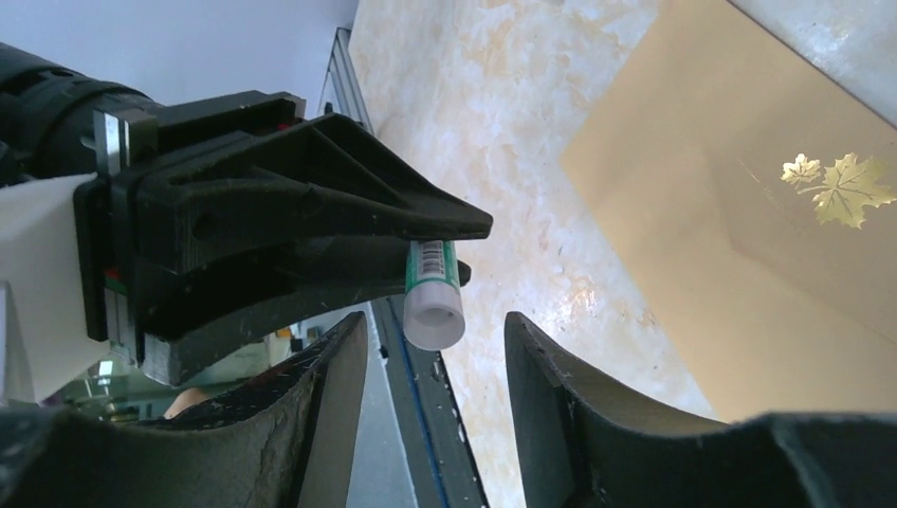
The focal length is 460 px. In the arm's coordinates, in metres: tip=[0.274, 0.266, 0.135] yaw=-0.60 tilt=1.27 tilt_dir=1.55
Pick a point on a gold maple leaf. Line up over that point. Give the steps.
Gold maple leaf: at (802, 169)
Where the gripper would land: (436, 320)
Error right in the picture ~ 0.057 m
Error up in the picture ~ 0.053 m
Picture right, in the arm's axes = (cos(yaw), sin(yaw)) = (cos(-0.60), sin(-0.60)) = (0.825, -0.565)
Picture up, in the arm's axes = (-sin(yaw), cos(yaw)) = (0.565, 0.825)
Move = error right * picture right + error up * picture up = 0.057 * (0.825, -0.565) + 0.053 * (0.565, 0.825) = (0.077, 0.012) m
Goal = tip + move = (0.274, 0.266) + (0.077, 0.012) = (0.351, 0.278) m
Distance to move = sqrt(0.077**2 + 0.012**2) = 0.078 m
Lined up before the move (within 0.02 m)? 0.078 >= 0.02, so no
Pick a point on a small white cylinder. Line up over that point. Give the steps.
Small white cylinder: at (434, 312)
Where the gripper would land: (436, 320)
Error right in the picture ~ 0.006 m
Error up in the picture ~ 0.003 m
Picture right, in the arm's axes = (cos(yaw), sin(yaw)) = (cos(-0.60), sin(-0.60)) = (0.825, -0.565)
Picture up, in the arm's axes = (-sin(yaw), cos(yaw)) = (0.565, 0.825)
Move = error right * picture right + error up * picture up = 0.006 * (0.825, -0.565) + 0.003 * (0.565, 0.825) = (0.007, -0.001) m
Goal = tip + move = (0.274, 0.266) + (0.007, -0.001) = (0.281, 0.265) m
Distance to move = sqrt(0.007**2 + (-0.001)**2) = 0.007 m
Lined up before the move (within 0.02 m)? 0.007 < 0.02, so yes
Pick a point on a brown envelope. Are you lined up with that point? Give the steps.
Brown envelope: at (764, 277)
Where the gripper would land: (436, 320)
Error right in the picture ~ 0.042 m
Error up in the picture ~ 0.014 m
Picture right, in the arm's axes = (cos(yaw), sin(yaw)) = (cos(-0.60), sin(-0.60)) = (0.825, -0.565)
Picture up, in the arm's axes = (-sin(yaw), cos(yaw)) = (0.565, 0.825)
Move = error right * picture right + error up * picture up = 0.042 * (0.825, -0.565) + 0.014 * (0.565, 0.825) = (0.043, -0.012) m
Goal = tip + move = (0.274, 0.266) + (0.043, -0.012) = (0.317, 0.254) m
Distance to move = sqrt(0.043**2 + (-0.012)**2) = 0.045 m
Lined up (within 0.02 m)? 0.045 >= 0.02, so no
